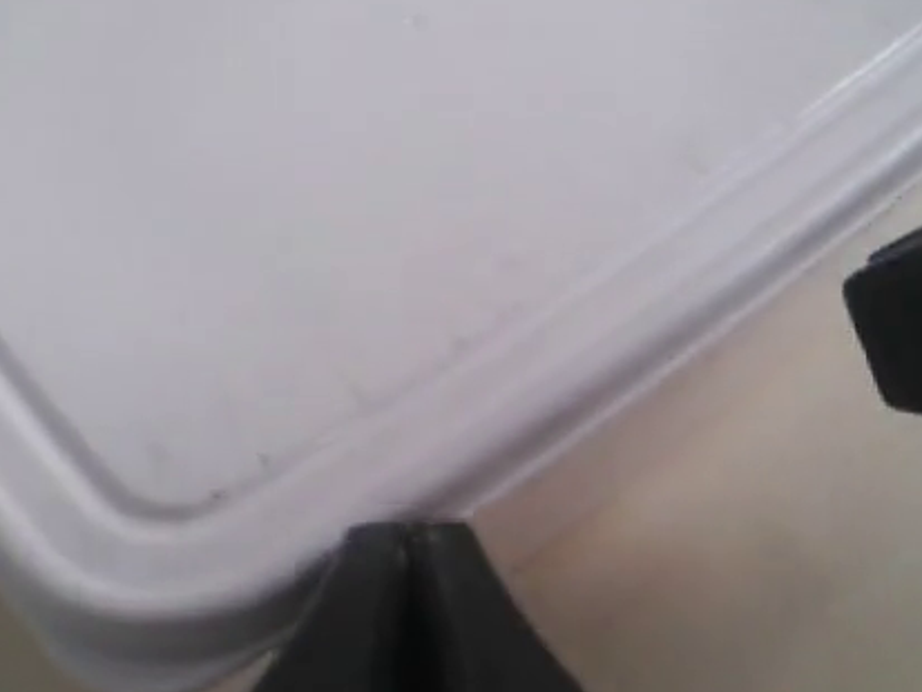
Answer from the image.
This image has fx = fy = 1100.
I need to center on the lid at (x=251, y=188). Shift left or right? Looks like left.
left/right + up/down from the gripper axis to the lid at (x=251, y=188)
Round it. Shift 2 centimetres to the left and 4 centimetres up.
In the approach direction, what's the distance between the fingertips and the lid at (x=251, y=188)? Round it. Roughly 4 centimetres ahead of the tips.
